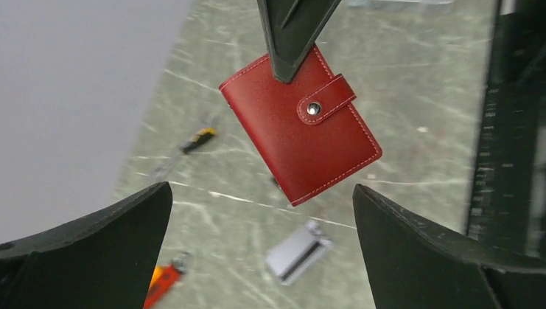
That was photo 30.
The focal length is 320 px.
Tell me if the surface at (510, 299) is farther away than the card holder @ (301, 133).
no

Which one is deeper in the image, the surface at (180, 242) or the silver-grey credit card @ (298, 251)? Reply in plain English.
Comparing the surface at (180, 242) and the silver-grey credit card @ (298, 251), the more distant object is the surface at (180, 242).

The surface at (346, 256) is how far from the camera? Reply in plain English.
The depth of the surface at (346, 256) is 47.8cm.

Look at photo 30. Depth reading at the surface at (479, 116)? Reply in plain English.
The distance between the camera and the surface at (479, 116) comes out to 46.0cm.

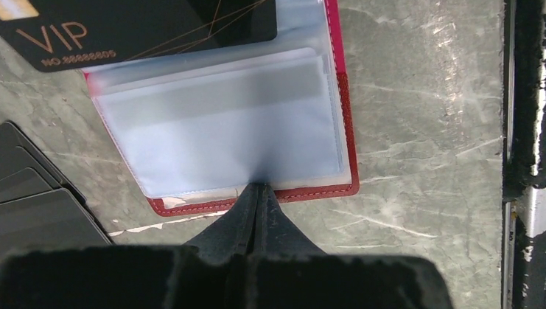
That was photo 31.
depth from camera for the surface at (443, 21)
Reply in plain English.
In camera coordinates, the surface at (443, 21) has a depth of 11.0cm.

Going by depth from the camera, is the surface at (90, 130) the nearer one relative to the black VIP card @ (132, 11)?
no

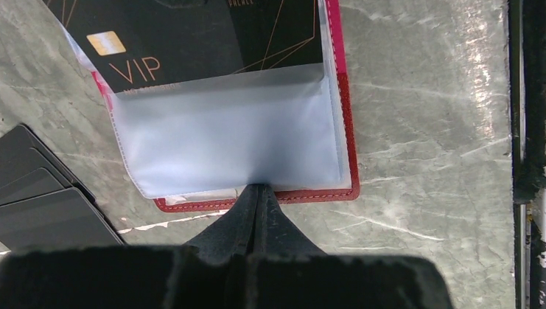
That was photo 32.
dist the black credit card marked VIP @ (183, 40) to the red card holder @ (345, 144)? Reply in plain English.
From the black credit card marked VIP @ (183, 40) to the red card holder @ (345, 144) it is 7.2cm.

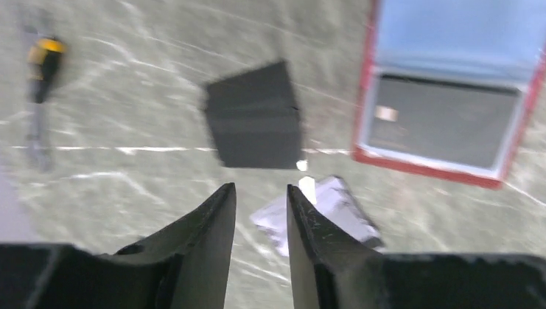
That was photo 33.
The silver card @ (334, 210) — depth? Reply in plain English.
The range from the camera to the silver card @ (334, 210) is 27.8cm.

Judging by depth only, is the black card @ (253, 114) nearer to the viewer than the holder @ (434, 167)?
no

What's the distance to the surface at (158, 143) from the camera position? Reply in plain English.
The estimated depth of the surface at (158, 143) from the camera is 33.9cm.

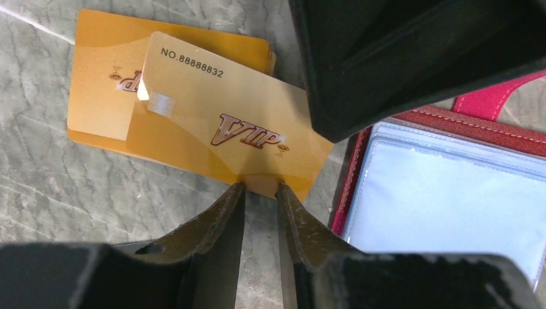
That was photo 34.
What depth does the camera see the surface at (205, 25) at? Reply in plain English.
From the lens, the surface at (205, 25) is about 14.7cm away.

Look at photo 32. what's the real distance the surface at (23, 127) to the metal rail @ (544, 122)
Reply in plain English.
The Euclidean distance from the surface at (23, 127) to the metal rail @ (544, 122) measures 23.1cm.

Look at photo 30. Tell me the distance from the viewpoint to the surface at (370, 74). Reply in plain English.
The depth of the surface at (370, 74) is 56.0cm.

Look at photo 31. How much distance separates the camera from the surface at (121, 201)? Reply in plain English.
From the lens, the surface at (121, 201) is about 16.9cm away.

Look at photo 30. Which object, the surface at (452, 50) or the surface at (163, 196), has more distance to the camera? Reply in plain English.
In terms of distance to the camera, between the surface at (452, 50) and the surface at (163, 196) the larger belongs to the surface at (452, 50).

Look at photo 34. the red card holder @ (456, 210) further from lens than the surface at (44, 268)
yes

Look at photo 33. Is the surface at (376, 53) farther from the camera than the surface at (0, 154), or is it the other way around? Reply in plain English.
Between the surface at (376, 53) and the surface at (0, 154), the more distant from the lens is the surface at (0, 154).

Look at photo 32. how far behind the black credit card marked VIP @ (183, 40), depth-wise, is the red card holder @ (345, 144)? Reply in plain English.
The camera's distance to the red card holder @ (345, 144) is greater than its distance to the black credit card marked VIP @ (183, 40) by 2.4cm.

